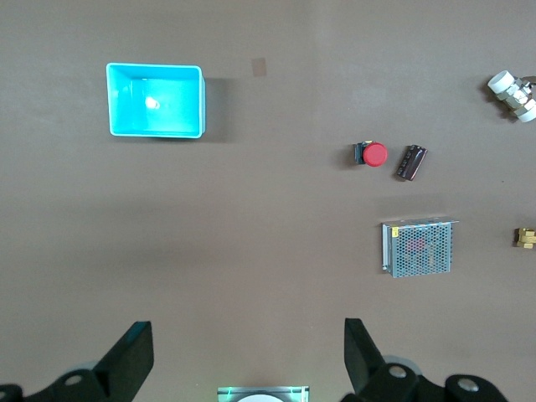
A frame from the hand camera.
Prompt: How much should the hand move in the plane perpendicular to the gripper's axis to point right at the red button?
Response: right: 17.6 cm and up: 11.1 cm

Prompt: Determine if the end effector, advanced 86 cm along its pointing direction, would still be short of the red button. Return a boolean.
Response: false

